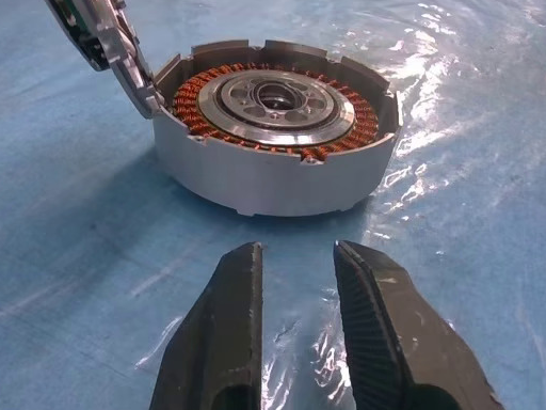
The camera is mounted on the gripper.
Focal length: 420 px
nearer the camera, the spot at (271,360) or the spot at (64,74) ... The spot at (271,360).
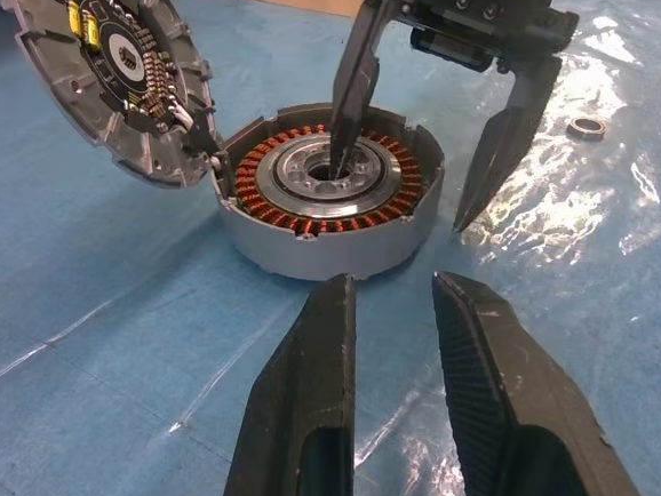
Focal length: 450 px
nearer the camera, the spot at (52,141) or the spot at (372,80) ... The spot at (372,80).
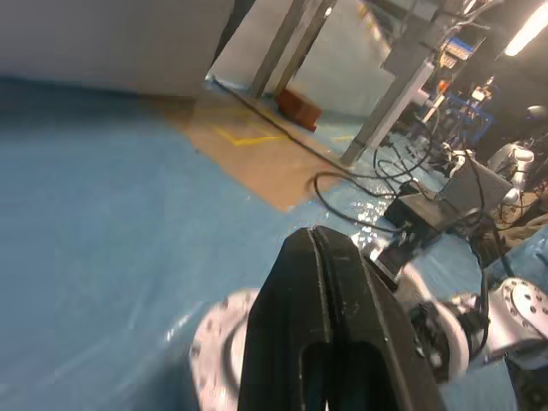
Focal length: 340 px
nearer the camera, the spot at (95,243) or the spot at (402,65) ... The spot at (95,243).
